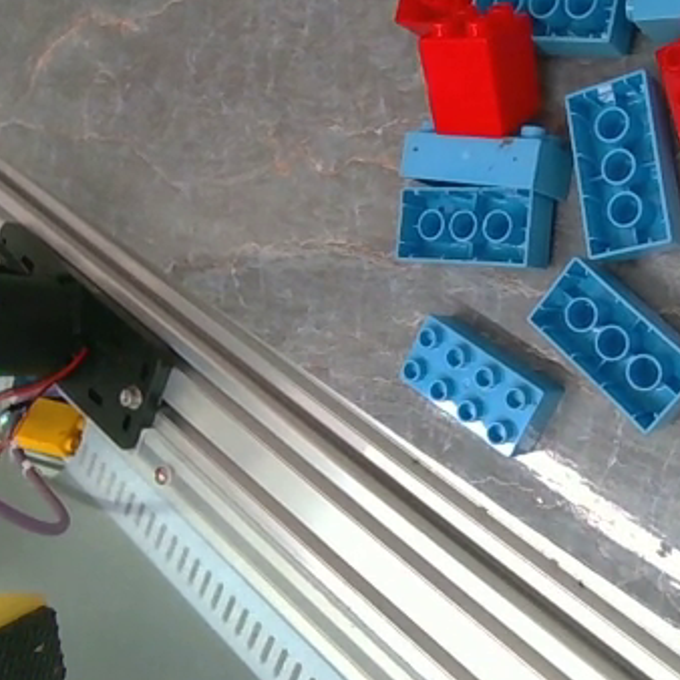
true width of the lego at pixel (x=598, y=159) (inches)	1.4
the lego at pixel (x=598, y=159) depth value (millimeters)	299
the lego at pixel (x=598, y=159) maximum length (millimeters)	67
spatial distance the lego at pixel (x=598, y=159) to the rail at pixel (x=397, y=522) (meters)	0.188
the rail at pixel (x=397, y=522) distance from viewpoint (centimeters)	37.0
